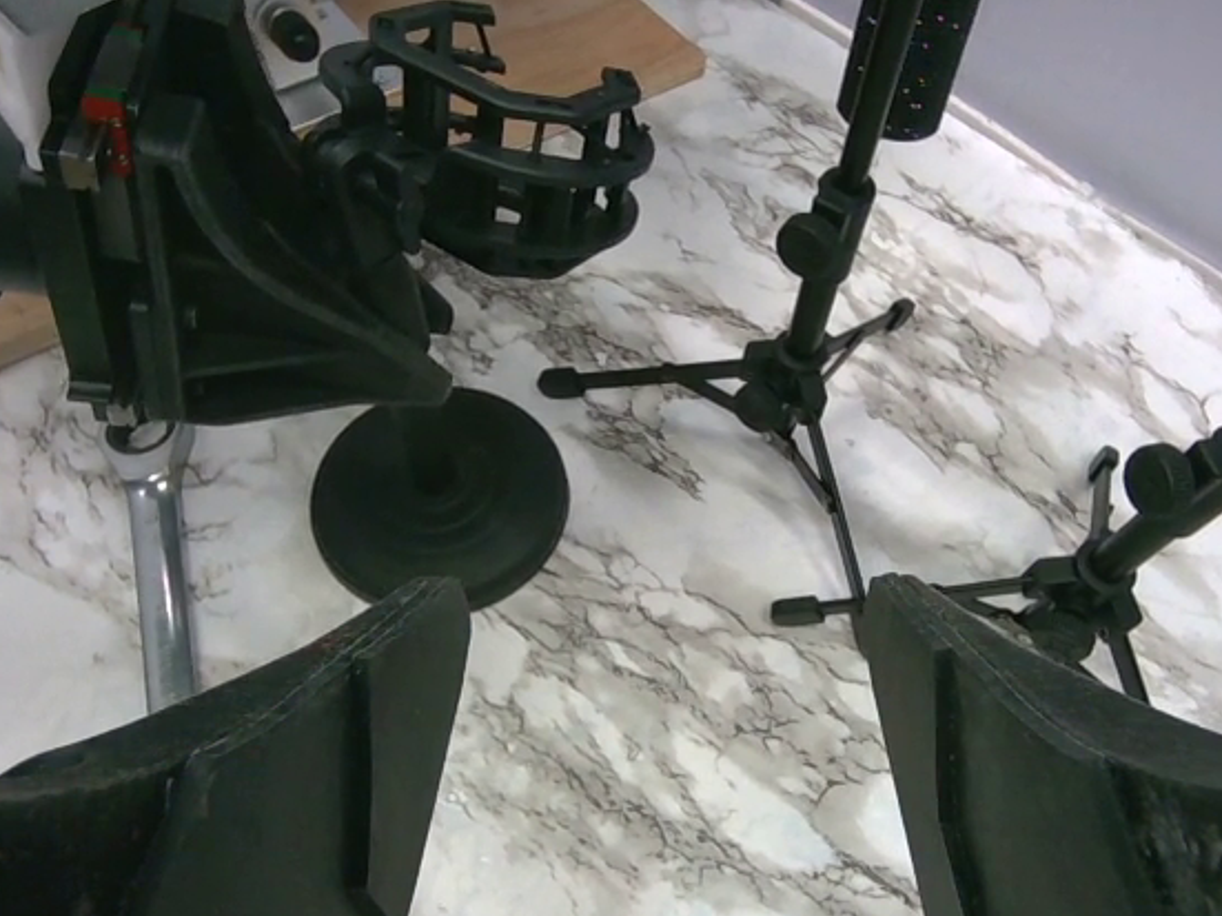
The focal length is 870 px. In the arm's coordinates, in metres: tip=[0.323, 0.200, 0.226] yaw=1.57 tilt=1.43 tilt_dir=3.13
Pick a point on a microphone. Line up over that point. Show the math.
Microphone: at (919, 89)
Where the gripper would land: (624, 834)
Offset right in the image ≈ 0.088 m
Offset up in the image ≈ 0.211 m
Image right, in the arm's axes = (cos(yaw), sin(yaw)) = (cos(1.57), sin(1.57)) = (0.001, 1.000)
Image up, in the arm's axes = (-sin(yaw), cos(yaw)) = (-1.000, 0.001)
Move = offset right * image right + offset up * image up = 0.088 * (0.001, 1.000) + 0.211 * (-1.000, 0.001) = (-0.211, 0.088) m
New position = tip + move = (0.323, 0.200) + (-0.211, 0.088) = (0.112, 0.288) m
Length of the move = sqrt((-0.211)^2 + 0.088^2) = 0.229 m
Lined up before moving (within 0.02 m)? 0.229 >= 0.02, so no
